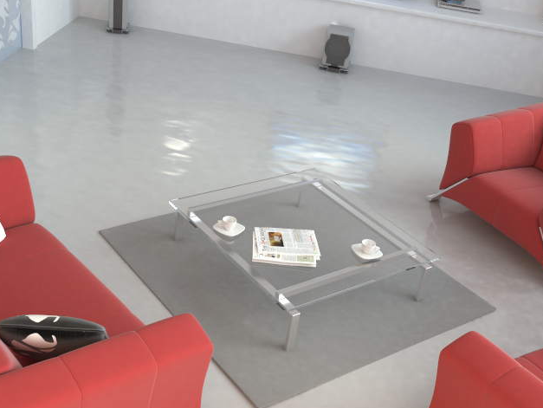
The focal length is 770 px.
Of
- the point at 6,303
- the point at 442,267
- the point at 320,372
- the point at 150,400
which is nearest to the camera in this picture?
the point at 150,400

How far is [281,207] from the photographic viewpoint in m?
4.58

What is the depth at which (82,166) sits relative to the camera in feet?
17.5

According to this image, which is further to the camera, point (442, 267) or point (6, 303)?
point (442, 267)

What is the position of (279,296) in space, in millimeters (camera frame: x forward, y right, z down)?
(3798, 39, 461)

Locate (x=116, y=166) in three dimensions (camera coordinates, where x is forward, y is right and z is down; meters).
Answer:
(5.39, -1.08, -0.26)

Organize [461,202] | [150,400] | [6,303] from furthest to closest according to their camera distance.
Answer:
[461,202] > [6,303] > [150,400]

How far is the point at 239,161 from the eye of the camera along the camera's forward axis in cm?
570

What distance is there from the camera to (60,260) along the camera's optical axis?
3.66m

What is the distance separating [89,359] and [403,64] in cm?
591

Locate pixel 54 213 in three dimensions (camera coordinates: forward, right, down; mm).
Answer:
(4754, -1345, 60)

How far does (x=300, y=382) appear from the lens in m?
3.69

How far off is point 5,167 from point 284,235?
58.9 inches

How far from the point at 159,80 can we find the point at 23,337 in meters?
4.43

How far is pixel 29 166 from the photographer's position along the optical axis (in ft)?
17.2

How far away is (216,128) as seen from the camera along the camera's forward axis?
20.2 feet

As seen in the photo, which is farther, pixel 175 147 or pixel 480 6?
pixel 480 6

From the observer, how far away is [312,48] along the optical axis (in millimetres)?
7941

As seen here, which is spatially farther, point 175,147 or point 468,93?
point 468,93

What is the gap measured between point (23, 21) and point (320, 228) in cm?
406

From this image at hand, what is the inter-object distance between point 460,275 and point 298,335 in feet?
4.21

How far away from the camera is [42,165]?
5.26 metres

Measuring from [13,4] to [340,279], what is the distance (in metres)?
4.43
